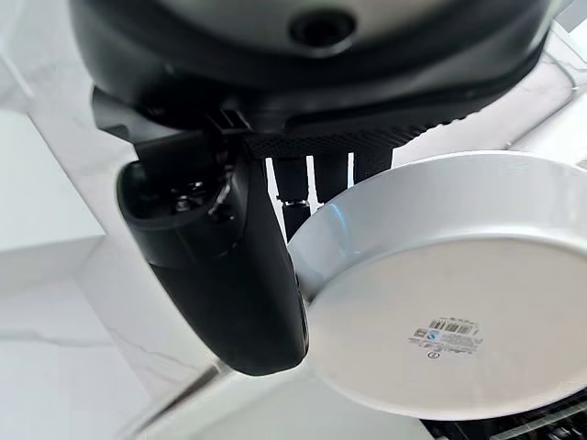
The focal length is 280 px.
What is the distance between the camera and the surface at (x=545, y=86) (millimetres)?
About 614 mm
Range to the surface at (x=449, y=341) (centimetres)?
About 12.3 cm
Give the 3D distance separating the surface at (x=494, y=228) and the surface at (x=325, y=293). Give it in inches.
About 2.3 in
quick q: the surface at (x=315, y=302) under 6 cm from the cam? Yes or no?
No
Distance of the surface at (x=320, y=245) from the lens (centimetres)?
About 10.1 cm
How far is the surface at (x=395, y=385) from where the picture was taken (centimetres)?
About 14.8 cm
